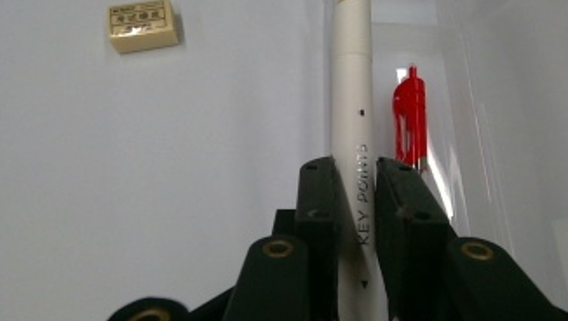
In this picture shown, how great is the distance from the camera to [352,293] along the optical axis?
3.26 inches

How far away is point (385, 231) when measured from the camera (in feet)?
0.26

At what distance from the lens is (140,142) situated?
19.1cm

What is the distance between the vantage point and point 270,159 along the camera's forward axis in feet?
0.61

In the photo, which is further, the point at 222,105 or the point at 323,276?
the point at 222,105

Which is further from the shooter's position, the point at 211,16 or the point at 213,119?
the point at 211,16

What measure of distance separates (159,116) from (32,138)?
6.1 centimetres

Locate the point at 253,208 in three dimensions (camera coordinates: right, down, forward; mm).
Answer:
(-14, 22, 177)

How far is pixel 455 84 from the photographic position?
0.20 metres

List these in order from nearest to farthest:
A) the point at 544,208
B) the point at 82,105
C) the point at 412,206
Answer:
the point at 412,206, the point at 544,208, the point at 82,105

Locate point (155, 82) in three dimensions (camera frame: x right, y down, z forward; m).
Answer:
(-0.066, -0.040, 0.203)

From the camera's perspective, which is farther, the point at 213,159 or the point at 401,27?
the point at 401,27

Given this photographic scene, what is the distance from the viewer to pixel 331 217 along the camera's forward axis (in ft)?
0.23

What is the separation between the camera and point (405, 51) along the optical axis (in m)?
0.21

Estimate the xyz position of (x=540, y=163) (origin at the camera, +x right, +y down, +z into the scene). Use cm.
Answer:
(13.0, 0.1, 18.1)

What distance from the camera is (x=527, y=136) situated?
0.611 feet

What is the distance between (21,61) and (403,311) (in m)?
0.23

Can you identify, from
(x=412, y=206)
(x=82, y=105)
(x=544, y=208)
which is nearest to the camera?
(x=412, y=206)

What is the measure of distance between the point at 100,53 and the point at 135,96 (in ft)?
0.11

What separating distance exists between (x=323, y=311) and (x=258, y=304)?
24 millimetres

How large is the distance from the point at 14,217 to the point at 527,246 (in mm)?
234

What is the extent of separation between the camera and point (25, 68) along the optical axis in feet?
0.68

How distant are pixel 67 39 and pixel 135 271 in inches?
5.24
